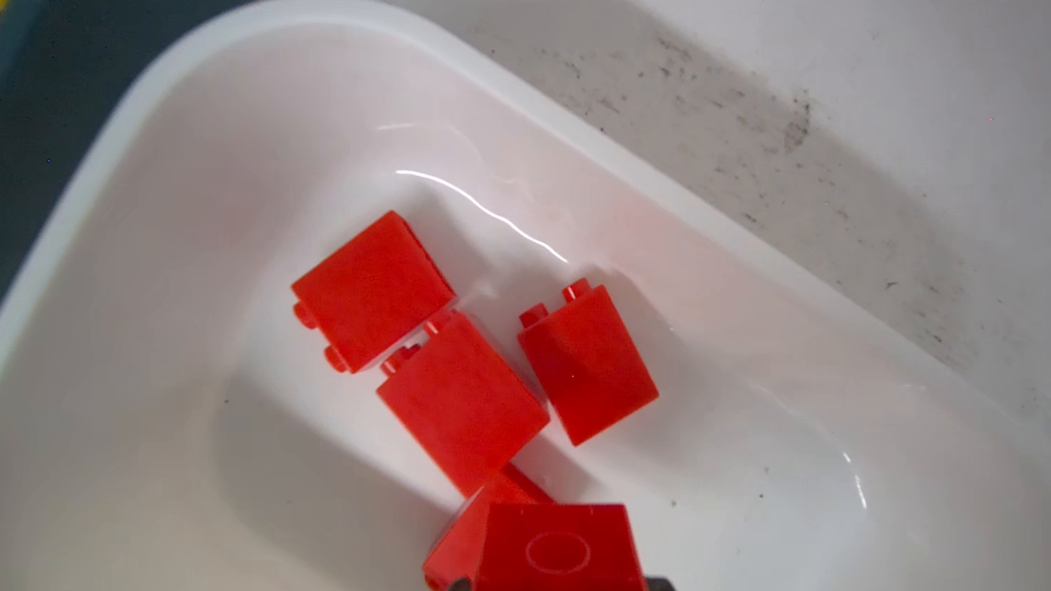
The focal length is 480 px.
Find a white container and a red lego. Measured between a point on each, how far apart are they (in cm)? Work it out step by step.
White container: at (195, 507), depth ~ 15.8 cm
Red lego: at (378, 287), depth ~ 14.5 cm
Offset across the image ~ 9.5 cm
Depth offset = 15.8 - 14.5 = 1.3 cm
Straight-line distance = sqrt(offset across the image**2 + depth offset**2) = sqrt(9.5**2 + 1.3**2) = 9.6 cm
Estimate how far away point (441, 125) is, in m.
0.148
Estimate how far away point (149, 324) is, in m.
0.124
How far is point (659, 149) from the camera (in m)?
0.171
